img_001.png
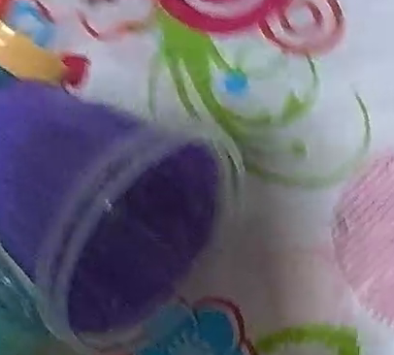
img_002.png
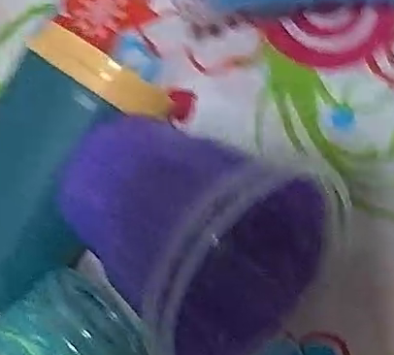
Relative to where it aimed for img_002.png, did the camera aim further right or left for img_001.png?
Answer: right
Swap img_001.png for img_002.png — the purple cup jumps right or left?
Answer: right
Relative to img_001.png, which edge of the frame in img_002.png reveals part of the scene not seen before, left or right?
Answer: left
